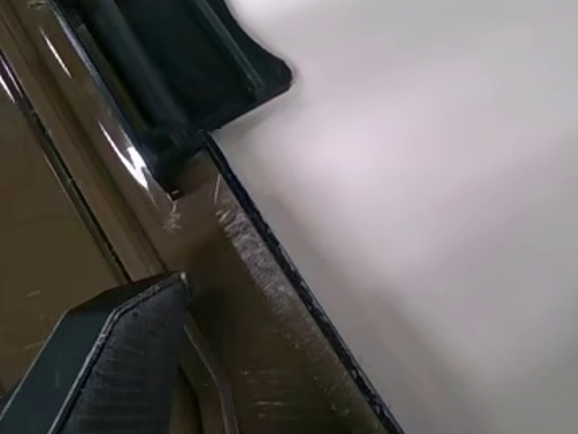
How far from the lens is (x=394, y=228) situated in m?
0.109

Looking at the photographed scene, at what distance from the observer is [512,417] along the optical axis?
9.6 cm

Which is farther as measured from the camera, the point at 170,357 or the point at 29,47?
the point at 29,47

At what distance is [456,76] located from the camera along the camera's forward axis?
0.388 ft

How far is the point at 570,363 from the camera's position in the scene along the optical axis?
9.8 cm

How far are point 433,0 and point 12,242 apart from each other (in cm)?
8.9

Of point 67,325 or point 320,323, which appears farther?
point 320,323

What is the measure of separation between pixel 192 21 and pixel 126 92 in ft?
0.068

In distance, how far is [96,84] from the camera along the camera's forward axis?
0.113 meters

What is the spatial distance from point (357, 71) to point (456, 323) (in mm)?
50

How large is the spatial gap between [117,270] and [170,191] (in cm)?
1.6

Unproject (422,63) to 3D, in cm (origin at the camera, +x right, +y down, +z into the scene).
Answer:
(2.5, -2.8, 12.0)

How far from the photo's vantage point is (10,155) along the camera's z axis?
11.5 centimetres

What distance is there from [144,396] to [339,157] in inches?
2.16

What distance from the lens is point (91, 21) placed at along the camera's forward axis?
4.59 inches

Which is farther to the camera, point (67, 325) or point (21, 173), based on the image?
point (21, 173)

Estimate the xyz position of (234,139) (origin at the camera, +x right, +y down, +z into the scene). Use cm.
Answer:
(-1.0, -1.4, 11.5)

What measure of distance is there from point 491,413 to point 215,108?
2.73 inches

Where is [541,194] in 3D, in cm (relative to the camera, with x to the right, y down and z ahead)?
(4.4, -0.4, 10.9)

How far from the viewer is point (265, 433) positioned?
0.097 metres

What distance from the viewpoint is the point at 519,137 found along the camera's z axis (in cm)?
11.3
